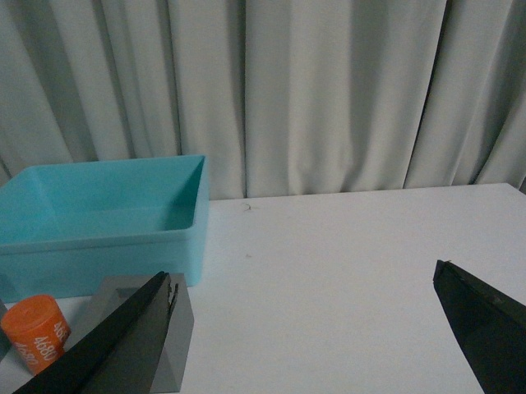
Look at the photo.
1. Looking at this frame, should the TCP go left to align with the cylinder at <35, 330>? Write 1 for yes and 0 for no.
1
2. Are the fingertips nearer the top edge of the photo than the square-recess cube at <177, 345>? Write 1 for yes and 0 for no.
1
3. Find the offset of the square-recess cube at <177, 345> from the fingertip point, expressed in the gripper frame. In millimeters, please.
left 97, down 229, forward 141
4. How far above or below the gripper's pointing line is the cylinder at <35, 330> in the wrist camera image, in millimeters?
down 196
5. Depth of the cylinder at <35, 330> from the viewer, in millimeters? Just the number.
313
